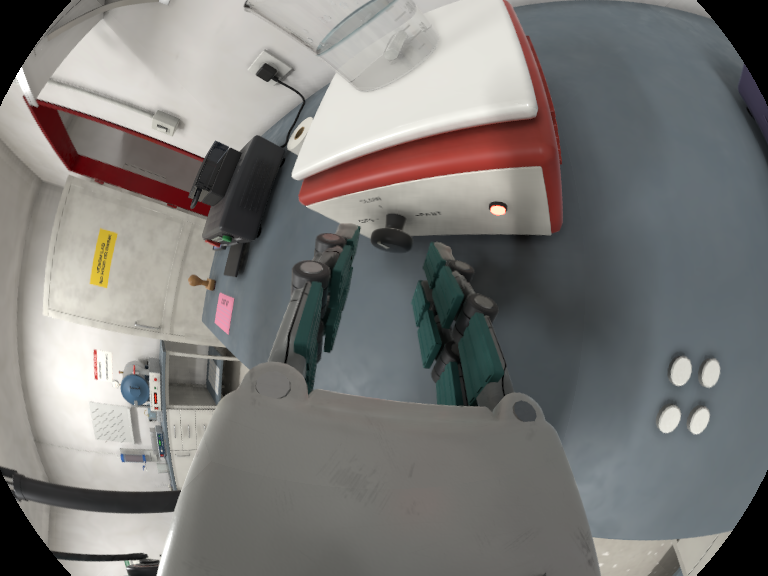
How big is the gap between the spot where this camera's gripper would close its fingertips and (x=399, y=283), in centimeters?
7.1

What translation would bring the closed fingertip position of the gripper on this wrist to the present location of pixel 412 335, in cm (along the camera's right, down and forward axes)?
(2.0, 4.1, 5.2)

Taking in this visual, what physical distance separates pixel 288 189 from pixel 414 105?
1.181 feet

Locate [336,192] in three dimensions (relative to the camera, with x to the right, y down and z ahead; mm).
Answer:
(-29, -59, 149)

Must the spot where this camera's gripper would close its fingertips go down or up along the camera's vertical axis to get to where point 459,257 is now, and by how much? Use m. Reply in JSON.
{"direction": "up", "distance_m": 0.020}

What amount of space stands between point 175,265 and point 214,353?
3.803ft

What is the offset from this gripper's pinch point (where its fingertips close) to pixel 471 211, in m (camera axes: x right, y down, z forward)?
(0.048, -0.040, -0.013)

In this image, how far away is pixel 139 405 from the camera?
1437 millimetres

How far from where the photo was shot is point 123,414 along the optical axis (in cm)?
151.6

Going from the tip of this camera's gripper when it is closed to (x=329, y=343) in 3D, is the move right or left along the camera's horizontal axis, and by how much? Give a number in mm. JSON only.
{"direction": "left", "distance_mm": 28}

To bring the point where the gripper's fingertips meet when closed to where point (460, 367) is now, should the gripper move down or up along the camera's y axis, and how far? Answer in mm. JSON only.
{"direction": "down", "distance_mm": 39}

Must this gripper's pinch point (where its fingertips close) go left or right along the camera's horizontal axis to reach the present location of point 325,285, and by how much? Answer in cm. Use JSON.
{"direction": "left", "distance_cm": 2.4}

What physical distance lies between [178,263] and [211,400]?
5.097 ft

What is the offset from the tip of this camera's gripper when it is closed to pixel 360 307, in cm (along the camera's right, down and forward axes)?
(-2.5, 2.2, 9.3)

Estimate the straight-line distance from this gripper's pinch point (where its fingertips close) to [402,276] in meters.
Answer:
0.07

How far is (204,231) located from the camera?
0.46 meters

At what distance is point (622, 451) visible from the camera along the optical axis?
86 mm

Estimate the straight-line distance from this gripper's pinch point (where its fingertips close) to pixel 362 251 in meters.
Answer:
0.11

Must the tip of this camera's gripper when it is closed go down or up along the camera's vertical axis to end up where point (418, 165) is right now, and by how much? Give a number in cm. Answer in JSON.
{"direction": "up", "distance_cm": 5.4}

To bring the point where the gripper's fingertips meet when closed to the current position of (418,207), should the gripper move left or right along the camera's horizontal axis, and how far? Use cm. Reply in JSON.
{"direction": "right", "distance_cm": 1.8}
